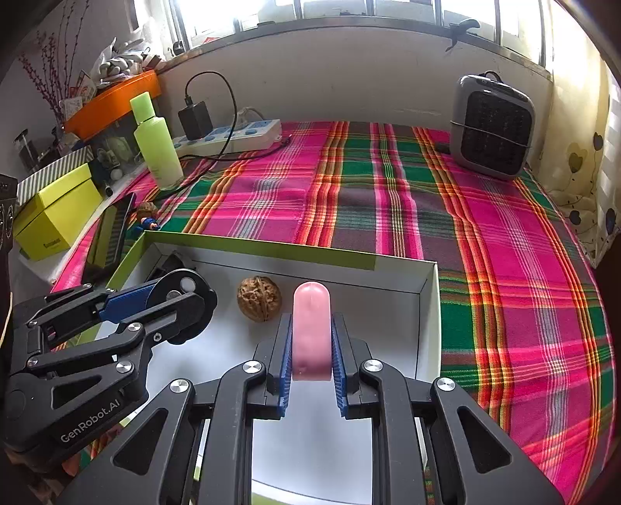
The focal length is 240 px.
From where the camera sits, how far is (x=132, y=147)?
403 mm

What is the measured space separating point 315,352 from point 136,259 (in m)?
0.184

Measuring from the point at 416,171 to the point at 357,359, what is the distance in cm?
25.0

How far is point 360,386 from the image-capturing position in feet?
0.241

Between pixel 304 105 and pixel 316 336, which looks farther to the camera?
pixel 304 105

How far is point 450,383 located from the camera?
6.4cm

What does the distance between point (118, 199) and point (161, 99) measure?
0.326m

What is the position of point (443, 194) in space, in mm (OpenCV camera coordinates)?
(146, -72, 222)

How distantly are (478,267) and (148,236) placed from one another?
293 millimetres

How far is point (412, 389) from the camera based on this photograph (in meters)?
0.069

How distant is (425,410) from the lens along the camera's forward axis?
62 mm

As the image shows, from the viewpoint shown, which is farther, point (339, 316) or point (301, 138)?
point (301, 138)

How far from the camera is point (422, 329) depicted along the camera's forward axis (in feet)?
0.436

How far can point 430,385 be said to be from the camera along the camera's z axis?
0.228 ft

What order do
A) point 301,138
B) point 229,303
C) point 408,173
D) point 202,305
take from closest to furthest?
point 202,305 → point 229,303 → point 408,173 → point 301,138

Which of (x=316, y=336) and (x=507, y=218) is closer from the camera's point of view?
(x=316, y=336)

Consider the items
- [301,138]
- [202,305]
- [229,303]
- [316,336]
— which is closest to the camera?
[316,336]

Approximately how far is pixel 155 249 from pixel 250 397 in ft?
0.637

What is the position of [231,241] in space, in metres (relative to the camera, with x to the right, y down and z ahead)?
(-0.054, -0.013, 0.163)

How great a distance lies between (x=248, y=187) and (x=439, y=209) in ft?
0.680

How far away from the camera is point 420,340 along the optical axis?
0.132 meters

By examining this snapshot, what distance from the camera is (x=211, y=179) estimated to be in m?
0.293

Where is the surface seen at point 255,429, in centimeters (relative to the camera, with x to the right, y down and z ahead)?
(-3.1, 9.8, 11.1)
